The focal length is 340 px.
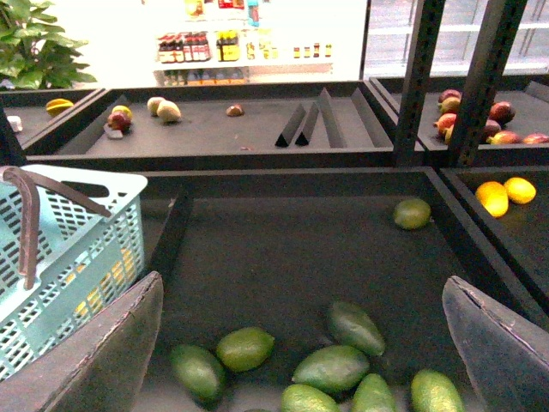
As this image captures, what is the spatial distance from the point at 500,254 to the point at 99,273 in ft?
2.246

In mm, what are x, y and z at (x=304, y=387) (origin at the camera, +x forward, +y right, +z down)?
(429, 38, 224)

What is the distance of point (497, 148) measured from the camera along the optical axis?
2.780 feet

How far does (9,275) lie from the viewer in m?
0.623

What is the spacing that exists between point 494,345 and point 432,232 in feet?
2.498

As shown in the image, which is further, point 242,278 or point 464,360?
point 242,278

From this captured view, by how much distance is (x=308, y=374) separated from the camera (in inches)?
17.63

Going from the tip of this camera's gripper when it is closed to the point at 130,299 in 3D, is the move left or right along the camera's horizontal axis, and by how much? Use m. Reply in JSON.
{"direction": "left", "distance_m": 0.043}

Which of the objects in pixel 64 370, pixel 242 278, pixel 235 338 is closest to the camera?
pixel 64 370

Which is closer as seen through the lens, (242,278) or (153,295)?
(153,295)

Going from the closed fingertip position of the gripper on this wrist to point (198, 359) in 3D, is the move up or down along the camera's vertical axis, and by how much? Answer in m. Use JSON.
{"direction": "down", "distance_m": 0.181}

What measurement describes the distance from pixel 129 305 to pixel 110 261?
0.493 meters

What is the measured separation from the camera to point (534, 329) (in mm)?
75

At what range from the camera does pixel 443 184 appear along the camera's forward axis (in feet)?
2.591

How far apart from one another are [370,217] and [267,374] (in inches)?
18.40

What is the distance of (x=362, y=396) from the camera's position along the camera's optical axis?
0.415 metres

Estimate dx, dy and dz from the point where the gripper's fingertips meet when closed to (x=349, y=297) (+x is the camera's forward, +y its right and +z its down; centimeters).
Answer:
(51.3, 12.6, 13.4)

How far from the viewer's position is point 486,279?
1.952 ft

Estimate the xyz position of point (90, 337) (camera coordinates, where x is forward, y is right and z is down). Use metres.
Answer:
(0.070, -0.038, 0.026)

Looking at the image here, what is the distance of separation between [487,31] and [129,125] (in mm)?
1128

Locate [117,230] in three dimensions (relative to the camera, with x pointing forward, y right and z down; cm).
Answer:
(52.7, -24.3, 3.1)

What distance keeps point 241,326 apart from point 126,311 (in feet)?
1.700

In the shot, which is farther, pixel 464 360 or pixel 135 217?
pixel 135 217

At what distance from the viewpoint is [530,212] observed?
0.804 meters

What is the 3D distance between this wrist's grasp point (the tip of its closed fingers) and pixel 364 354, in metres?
0.444

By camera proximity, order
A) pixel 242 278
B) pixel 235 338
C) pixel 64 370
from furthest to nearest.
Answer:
pixel 242 278 > pixel 235 338 > pixel 64 370

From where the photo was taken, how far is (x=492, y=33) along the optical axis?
2.207 feet
